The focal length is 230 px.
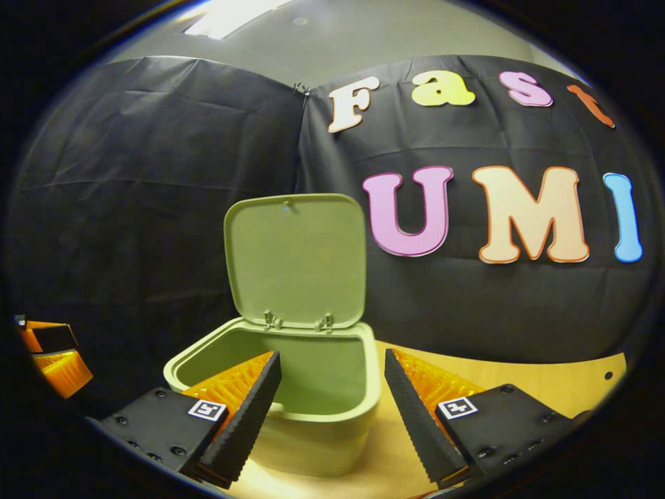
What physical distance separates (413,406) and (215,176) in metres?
1.041

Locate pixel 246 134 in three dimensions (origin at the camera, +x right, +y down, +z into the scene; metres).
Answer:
(-0.386, -0.616, 0.885)

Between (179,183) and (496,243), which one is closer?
(496,243)

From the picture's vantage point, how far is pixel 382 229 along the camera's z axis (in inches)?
29.06

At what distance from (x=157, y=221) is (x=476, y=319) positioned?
3.922 feet

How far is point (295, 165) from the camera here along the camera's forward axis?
1087 millimetres

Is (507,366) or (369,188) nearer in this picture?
(507,366)

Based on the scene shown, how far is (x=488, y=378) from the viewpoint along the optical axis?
38.0 centimetres

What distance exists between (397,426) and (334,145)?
1.078 meters

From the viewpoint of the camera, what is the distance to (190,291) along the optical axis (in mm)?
823

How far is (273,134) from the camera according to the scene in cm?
98.1

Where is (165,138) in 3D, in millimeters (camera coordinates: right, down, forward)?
(-704, -571, 672)

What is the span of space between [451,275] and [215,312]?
0.905 metres

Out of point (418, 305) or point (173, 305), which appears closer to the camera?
point (418, 305)

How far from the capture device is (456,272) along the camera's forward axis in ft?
1.874

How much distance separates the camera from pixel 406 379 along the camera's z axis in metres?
0.102

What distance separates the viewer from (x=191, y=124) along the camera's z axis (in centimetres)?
73.3

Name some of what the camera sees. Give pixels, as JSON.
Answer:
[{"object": "bin", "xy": [321, 433]}]
